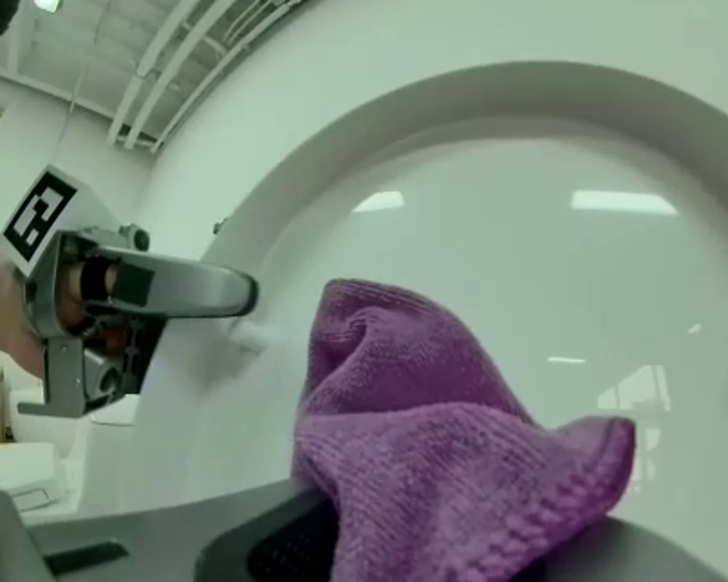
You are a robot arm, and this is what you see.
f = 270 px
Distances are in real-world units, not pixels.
The Euclidean distance from the spot at pixel (177, 168) to the spot at pixel (271, 147) measures 3.6 ft.
The camera sees the spot at pixel (279, 116) at a depth of 2.6 ft.
In terms of distance to the camera, between the spot at pixel (174, 141) and the spot at pixel (181, 187) the larger belongs to the spot at pixel (174, 141).
The spot at pixel (201, 232) lies at roughly 2.9 ft from the camera.
Between the spot at pixel (271, 147) and the spot at pixel (186, 174), the one that lies farther from the camera is the spot at pixel (186, 174).
The spot at pixel (177, 168) sits 4.6 ft from the camera.
The distance of the spot at pixel (201, 232) from the spot at pixel (186, 174) is about 2.0 ft.
